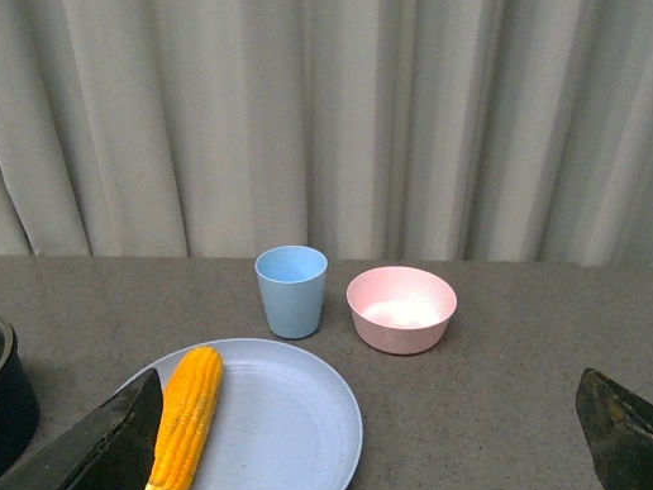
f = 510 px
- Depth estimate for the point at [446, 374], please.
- 51.3 centimetres
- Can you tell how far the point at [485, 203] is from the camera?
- 71.9 centimetres
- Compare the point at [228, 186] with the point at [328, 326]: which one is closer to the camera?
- the point at [328, 326]
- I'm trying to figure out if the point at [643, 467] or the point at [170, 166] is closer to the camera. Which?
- the point at [643, 467]
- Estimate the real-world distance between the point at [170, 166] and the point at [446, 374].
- 43.9 centimetres
